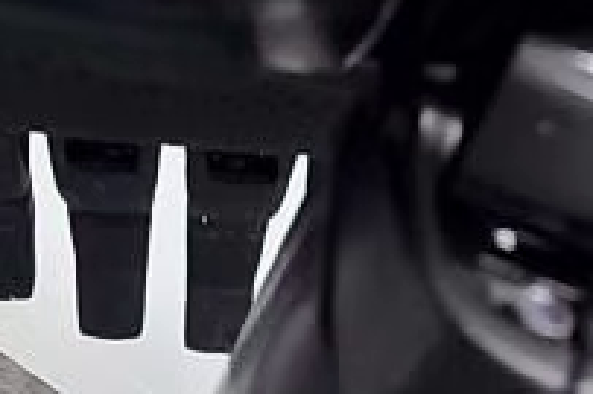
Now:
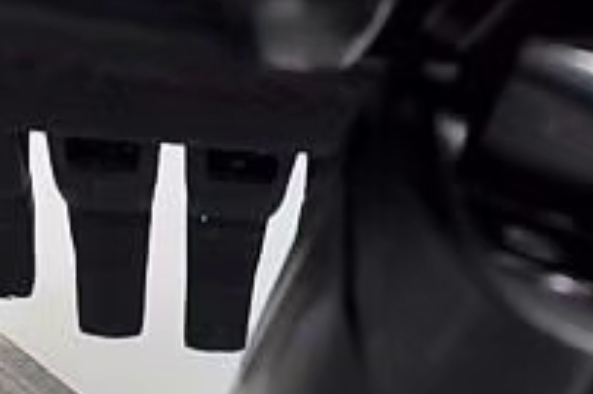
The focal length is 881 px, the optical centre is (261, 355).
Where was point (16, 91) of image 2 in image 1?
on the gripper
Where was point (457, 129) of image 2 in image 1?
on the gripper
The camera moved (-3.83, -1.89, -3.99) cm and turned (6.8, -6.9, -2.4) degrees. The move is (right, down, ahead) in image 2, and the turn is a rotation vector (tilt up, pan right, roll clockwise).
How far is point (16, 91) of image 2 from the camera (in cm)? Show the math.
Same point in image 1: it moves with the camera, so can't triangulate
Depth ≈ 7.0 cm
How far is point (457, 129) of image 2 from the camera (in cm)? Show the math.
Same point in image 1: it moves with the camera, so can't triangulate
Depth ≈ 5.8 cm
